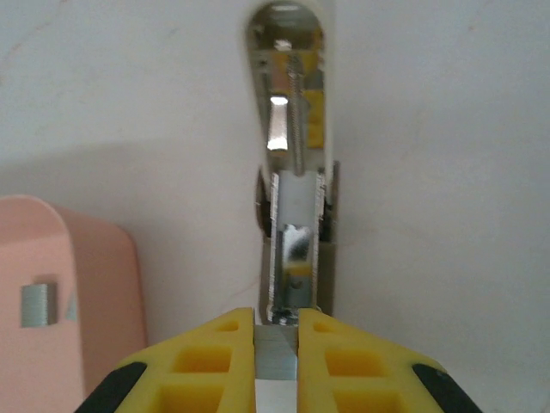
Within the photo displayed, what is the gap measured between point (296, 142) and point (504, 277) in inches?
3.43

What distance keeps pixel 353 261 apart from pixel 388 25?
94mm

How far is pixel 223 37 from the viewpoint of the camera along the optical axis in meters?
0.15

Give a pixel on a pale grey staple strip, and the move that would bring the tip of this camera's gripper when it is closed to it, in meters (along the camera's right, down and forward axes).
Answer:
(278,360), offset (0.000, 0.005, -0.011)

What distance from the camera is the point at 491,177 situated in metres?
0.12

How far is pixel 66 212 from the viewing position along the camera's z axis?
10.6 centimetres

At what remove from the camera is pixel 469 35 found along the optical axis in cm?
12.7

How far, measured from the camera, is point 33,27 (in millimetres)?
166

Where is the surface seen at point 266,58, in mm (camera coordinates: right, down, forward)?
(-2, -35, 78)

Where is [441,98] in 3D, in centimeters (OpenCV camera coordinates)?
(6.3, -4.1, 12.7)

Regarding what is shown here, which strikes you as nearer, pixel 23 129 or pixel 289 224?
pixel 289 224

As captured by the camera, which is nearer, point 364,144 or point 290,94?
point 290,94

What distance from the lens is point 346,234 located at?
128 millimetres

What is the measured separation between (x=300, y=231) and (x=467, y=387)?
7.9 centimetres

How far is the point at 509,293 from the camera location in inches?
4.53

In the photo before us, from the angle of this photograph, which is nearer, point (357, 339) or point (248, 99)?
point (357, 339)

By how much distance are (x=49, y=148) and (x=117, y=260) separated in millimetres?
75

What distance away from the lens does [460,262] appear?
0.12 meters
